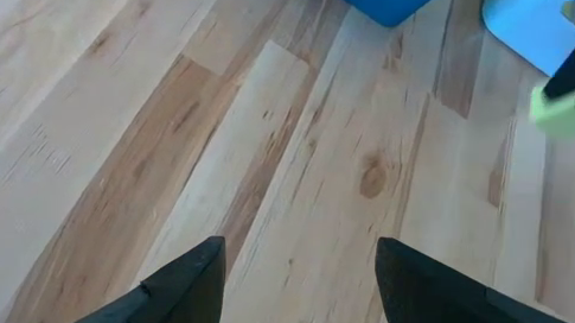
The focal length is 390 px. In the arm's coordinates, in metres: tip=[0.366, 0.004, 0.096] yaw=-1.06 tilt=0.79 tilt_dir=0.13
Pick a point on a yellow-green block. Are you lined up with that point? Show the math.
Yellow-green block: at (572, 115)
Going straight down, the gripper lands at: (221, 295)
Offset right in the image ≈ 0.202 m
Offset up in the image ≈ 0.109 m
Image right, in the arm's axes = (cos(yaw), sin(yaw)) = (cos(-1.06), sin(-1.06)) = (0.489, -0.872)
Image up, in the arm's axes = (-sin(yaw), cos(yaw)) = (0.872, 0.489)
Move = offset right * image right + offset up * image up = 0.202 * (0.489, -0.872) + 0.109 * (0.872, 0.489) = (0.194, -0.123) m
Goal = tip + move = (0.366, 0.004) + (0.194, -0.123) = (0.560, -0.119) m
Length of the move = sqrt(0.194^2 + (-0.123)^2) = 0.230 m
Lined up (within 0.02 m)? 0.230 >= 0.02, so no
